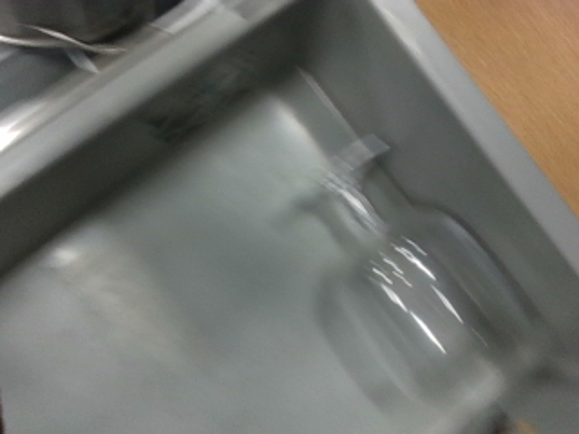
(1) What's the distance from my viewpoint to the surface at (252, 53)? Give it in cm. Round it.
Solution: In camera coordinates, the surface at (252, 53) has a depth of 27 cm.
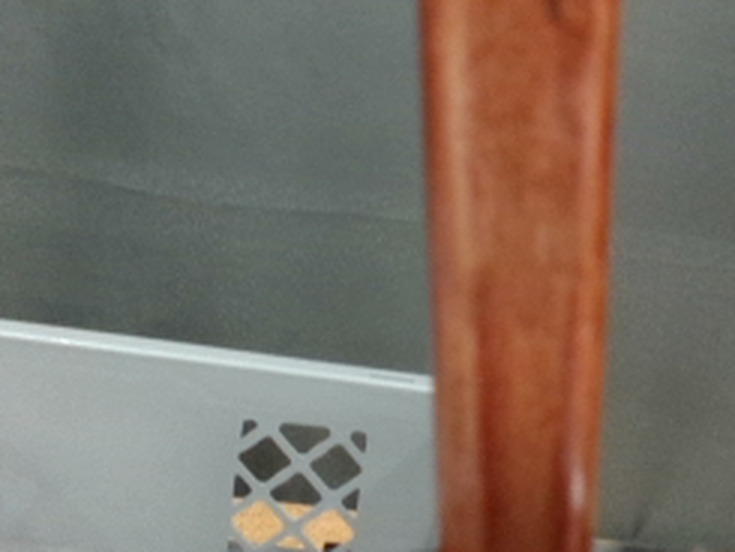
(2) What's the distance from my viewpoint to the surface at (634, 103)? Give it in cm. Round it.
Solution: In camera coordinates, the surface at (634, 103) has a depth of 54 cm.
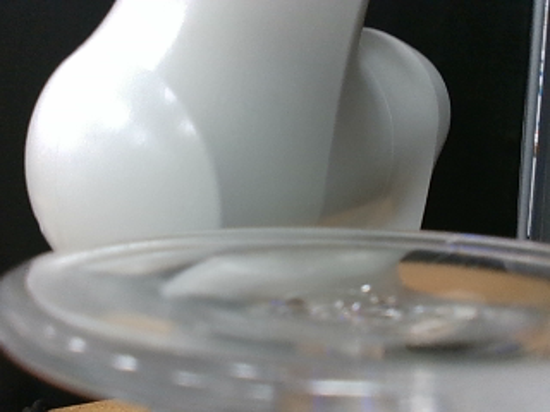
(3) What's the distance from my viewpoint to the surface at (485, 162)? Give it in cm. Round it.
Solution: In camera coordinates, the surface at (485, 162) has a depth of 69 cm.
